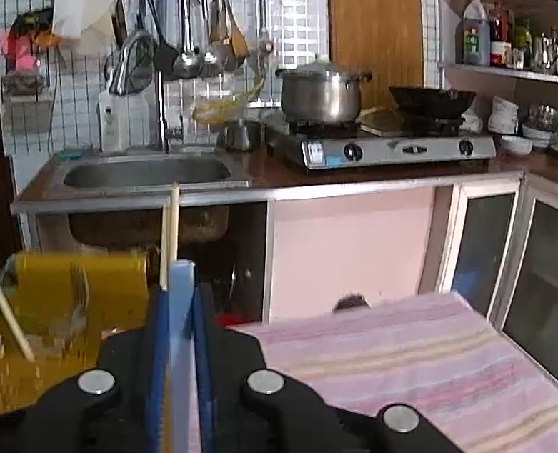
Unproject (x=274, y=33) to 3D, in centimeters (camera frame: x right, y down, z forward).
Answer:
(0.6, -67.5, 145.2)

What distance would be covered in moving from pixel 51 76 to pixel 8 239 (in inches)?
25.60

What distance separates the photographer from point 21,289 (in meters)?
0.300

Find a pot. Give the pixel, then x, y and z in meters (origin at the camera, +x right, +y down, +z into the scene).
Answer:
(319,96), at (0.122, -0.357, 1.191)

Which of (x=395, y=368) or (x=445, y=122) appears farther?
(x=445, y=122)

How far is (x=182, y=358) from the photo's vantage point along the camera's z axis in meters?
0.116

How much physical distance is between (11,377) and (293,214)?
924mm

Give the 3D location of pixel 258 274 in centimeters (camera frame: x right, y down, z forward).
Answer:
(-5.2, 12.7, 118.2)

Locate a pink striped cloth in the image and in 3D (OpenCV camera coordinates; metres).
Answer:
(426, 399), at (0.152, 0.169, 0.394)

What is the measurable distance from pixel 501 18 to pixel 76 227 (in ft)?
5.842

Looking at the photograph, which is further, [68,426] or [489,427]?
[489,427]

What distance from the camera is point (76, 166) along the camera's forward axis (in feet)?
3.917

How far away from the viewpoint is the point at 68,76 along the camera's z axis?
129.9 cm

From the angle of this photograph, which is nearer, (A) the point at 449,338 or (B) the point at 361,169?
(A) the point at 449,338

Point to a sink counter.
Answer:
(148, 171)

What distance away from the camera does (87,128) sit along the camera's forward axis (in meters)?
1.379

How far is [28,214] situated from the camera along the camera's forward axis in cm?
89.2

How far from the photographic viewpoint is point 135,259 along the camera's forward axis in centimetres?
31.6

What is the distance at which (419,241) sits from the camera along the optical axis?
1354 millimetres

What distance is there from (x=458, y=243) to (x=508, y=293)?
0.346 metres
